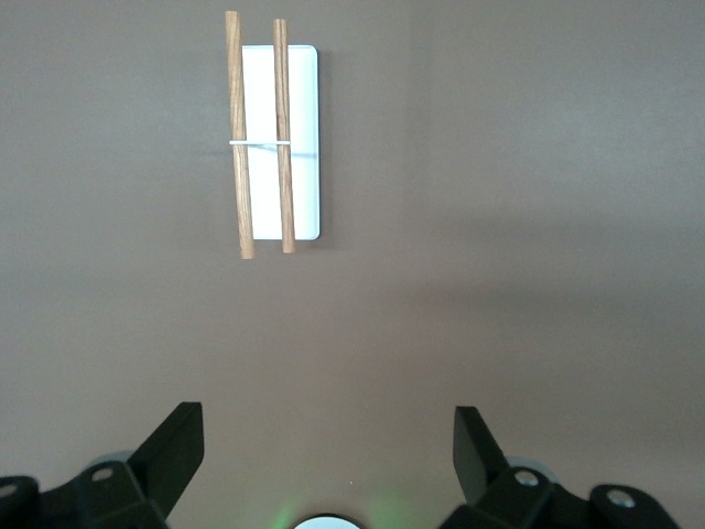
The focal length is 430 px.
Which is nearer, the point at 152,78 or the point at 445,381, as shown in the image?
the point at 152,78

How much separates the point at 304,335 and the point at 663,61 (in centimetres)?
57.7

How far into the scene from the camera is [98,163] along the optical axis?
0.565 metres

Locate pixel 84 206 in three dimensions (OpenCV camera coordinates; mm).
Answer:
(-372, -86, 579)

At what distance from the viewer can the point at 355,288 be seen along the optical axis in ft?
1.950

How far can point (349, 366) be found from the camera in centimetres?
62.1

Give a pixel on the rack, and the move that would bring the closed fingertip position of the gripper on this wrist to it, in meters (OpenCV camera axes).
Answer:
(284, 176), offset (-0.067, -0.162, 0.298)

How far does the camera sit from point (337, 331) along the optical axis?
0.610 m

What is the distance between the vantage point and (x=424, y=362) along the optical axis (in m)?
0.616

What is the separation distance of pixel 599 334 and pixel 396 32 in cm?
48.9

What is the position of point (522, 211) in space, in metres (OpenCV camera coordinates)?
(0.221, -0.077, 0.564)

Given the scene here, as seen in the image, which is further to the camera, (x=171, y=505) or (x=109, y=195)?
(x=109, y=195)

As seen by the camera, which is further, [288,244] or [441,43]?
[441,43]

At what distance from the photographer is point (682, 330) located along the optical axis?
593mm

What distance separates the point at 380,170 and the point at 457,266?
0.545 ft

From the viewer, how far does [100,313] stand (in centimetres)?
61.4

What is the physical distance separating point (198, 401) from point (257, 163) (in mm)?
365

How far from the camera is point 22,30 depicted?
1.741 feet
